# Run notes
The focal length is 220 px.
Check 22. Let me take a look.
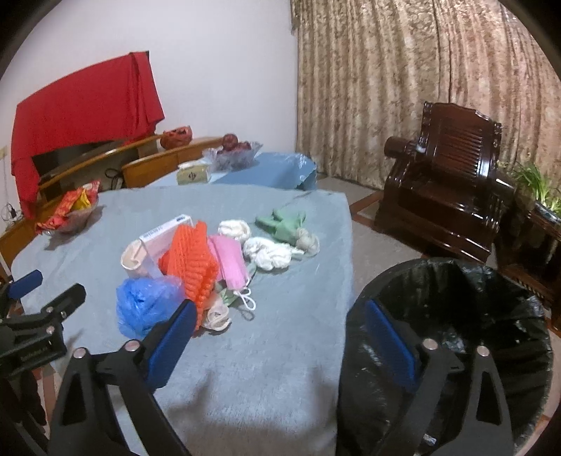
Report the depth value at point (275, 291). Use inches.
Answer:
approx. 11.3 inches
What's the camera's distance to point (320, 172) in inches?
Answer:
approx. 97.6 inches
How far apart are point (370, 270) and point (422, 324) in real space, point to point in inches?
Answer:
approx. 31.2 inches
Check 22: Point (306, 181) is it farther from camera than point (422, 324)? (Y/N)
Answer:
Y
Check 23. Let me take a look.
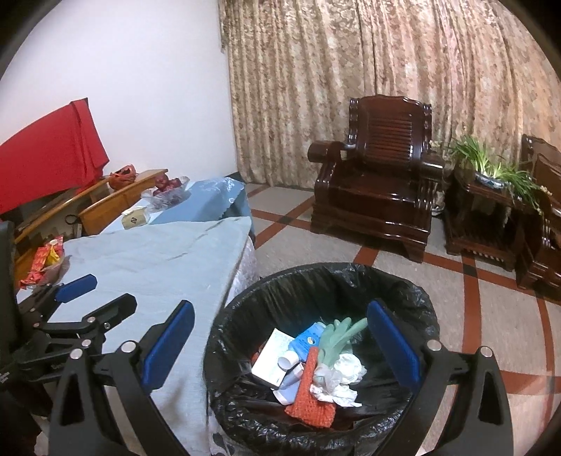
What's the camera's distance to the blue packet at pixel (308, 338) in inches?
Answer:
approx. 14.9 inches
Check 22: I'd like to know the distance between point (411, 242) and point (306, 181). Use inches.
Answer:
approx. 31.0 inches
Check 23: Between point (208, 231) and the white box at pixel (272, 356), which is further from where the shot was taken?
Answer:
point (208, 231)
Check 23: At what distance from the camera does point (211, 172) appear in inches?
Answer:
approx. 94.9 inches
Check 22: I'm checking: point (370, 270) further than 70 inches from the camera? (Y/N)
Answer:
N
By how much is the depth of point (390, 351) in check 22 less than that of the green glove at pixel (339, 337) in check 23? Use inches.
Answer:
10.5 inches
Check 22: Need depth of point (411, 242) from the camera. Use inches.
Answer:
approx. 47.7 inches
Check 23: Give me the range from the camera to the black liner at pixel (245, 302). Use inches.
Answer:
approx. 14.3 inches
